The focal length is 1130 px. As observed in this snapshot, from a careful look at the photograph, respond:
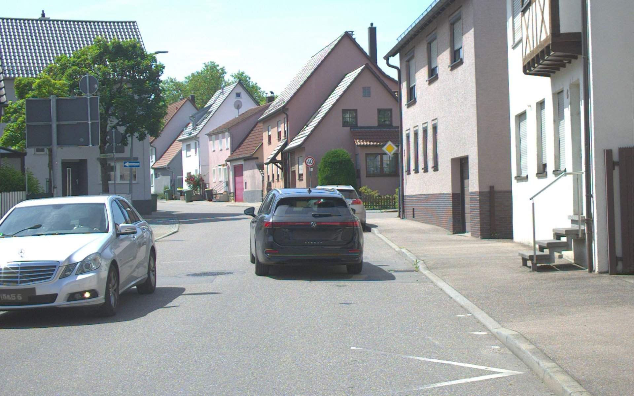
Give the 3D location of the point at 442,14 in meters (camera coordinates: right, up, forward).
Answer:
(3.67, 5.13, 32.48)

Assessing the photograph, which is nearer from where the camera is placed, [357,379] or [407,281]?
[357,379]

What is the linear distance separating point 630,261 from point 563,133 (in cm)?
416

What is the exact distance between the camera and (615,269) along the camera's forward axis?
1663 cm

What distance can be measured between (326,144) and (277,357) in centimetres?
5524

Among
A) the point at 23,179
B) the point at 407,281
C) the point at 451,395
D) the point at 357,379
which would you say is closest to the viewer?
the point at 451,395

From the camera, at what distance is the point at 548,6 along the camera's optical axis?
1829 centimetres

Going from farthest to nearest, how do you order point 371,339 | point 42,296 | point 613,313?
point 42,296
point 613,313
point 371,339

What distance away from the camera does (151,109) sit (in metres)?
51.0

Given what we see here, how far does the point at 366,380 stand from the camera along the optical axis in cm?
890

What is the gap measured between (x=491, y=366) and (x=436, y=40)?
27.7m

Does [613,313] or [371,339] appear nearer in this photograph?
[371,339]

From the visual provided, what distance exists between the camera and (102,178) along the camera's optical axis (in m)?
54.7

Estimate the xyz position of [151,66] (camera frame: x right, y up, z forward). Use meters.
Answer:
(-7.33, 5.68, 50.84)

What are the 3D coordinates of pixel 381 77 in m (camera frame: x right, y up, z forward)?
(3.92, 6.74, 66.06)

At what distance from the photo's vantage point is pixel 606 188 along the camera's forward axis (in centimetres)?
1673

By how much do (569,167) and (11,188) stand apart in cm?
1930

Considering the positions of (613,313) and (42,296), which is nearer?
(613,313)

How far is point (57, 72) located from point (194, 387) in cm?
4493

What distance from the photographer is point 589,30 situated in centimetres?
1707

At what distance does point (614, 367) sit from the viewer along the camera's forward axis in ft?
27.8

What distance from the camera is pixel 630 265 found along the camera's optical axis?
16.5m

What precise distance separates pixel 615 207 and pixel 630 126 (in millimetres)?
1212
